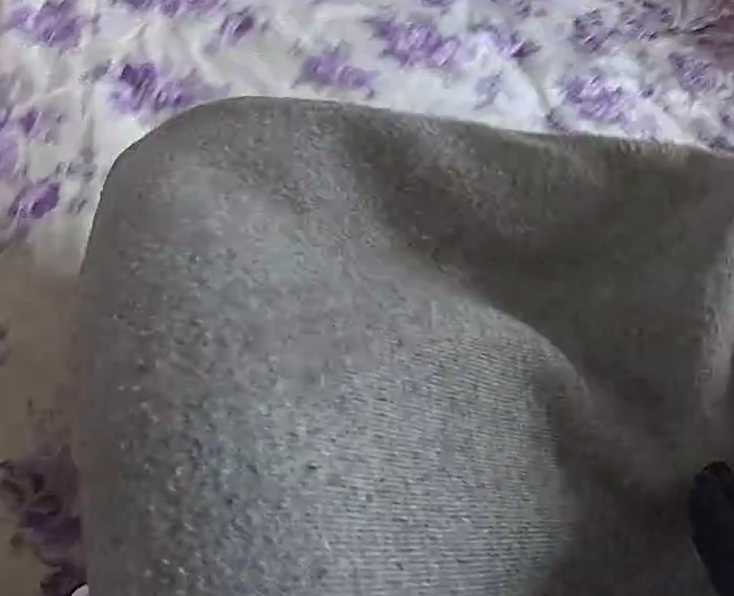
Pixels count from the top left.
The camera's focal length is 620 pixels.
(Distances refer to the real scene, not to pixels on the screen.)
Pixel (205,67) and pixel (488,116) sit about 0.167 m from each other.
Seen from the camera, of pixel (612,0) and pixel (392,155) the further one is pixel (612,0).
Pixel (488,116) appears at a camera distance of 0.350 m.
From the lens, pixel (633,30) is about 0.576 m away.
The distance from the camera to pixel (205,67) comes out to 0.281 m.
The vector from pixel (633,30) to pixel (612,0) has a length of 0.054 m.
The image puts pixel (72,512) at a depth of 0.154 m.
